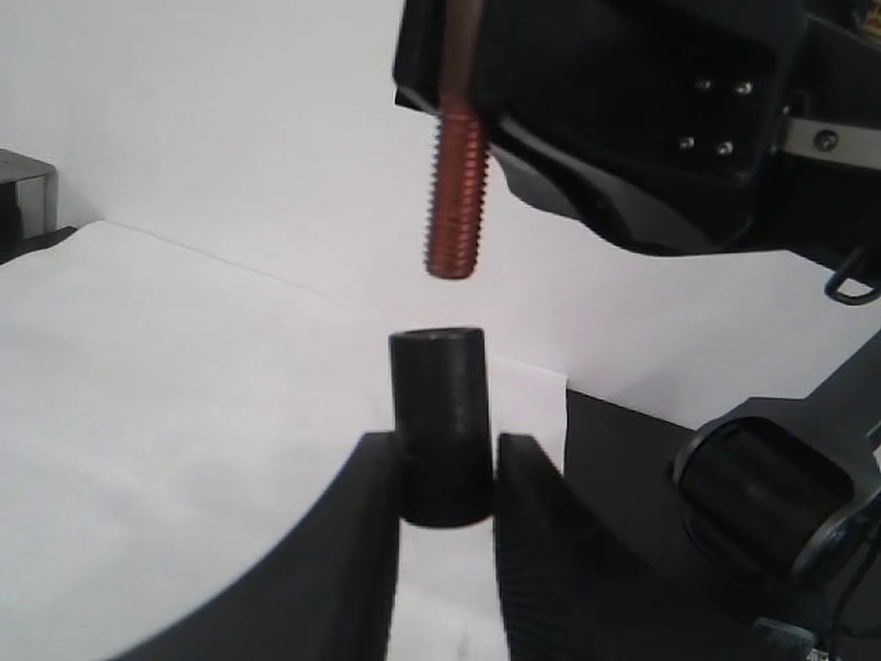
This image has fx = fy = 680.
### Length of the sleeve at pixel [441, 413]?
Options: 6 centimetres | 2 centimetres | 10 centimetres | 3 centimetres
3 centimetres

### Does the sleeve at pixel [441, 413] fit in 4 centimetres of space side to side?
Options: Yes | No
Yes

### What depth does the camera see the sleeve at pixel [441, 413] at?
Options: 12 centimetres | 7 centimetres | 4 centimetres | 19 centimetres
12 centimetres

